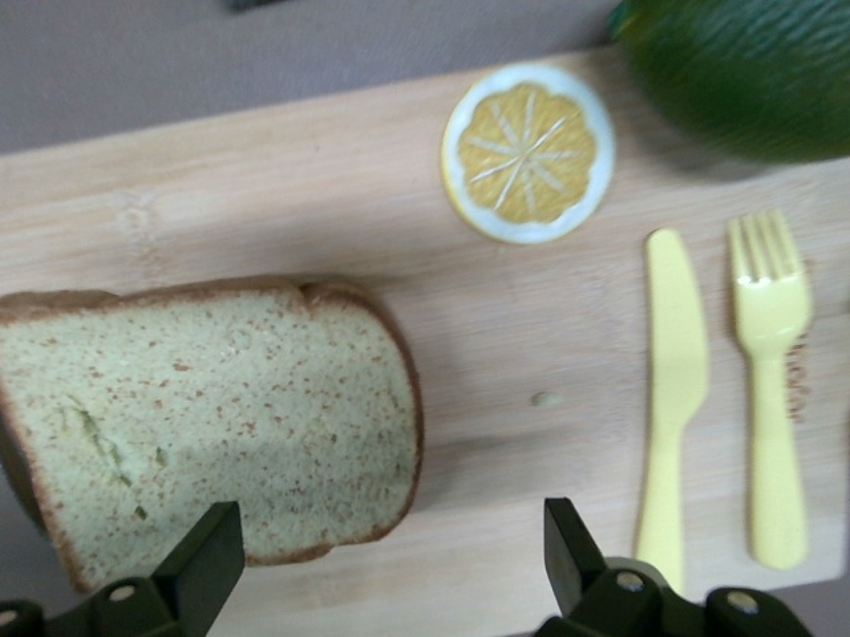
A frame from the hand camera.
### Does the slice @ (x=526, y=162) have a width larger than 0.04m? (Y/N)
Y

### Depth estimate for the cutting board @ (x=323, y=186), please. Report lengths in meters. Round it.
Roughly 0.18m.

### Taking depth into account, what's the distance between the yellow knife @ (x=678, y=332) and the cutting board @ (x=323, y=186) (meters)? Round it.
Best guess: 0.14m.

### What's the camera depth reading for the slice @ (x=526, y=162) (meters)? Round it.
About 0.17m.

